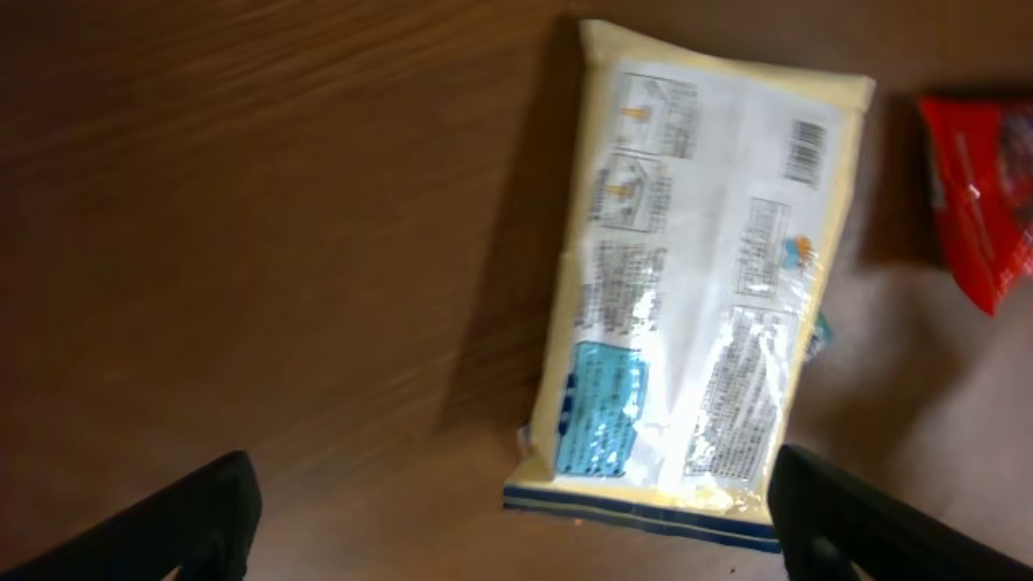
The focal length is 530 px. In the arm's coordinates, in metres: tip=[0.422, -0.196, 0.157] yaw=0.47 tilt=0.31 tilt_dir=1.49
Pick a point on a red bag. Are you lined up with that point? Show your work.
Red bag: at (980, 129)
Going straight down, the gripper lands at: (460, 294)
Offset right in the picture ≈ 0.254 m
Offset up in the picture ≈ 0.083 m
Picture right, in the arm's axes = (cos(yaw), sin(yaw)) = (cos(0.47), sin(0.47)) = (0.892, 0.453)
Picture up, in the arm's axes = (-sin(yaw), cos(yaw)) = (-0.453, 0.892)
Move = offset right * picture right + offset up * picture up = 0.254 * (0.892, 0.453) + 0.083 * (-0.453, 0.892) = (0.189, 0.189) m
New position = tip + move = (0.422, -0.196) + (0.189, 0.189) = (0.611, -0.007) m
Distance to move = sqrt(0.189^2 + 0.189^2) = 0.267 m
Lined up (within 0.02 m)? 0.267 >= 0.02, so no
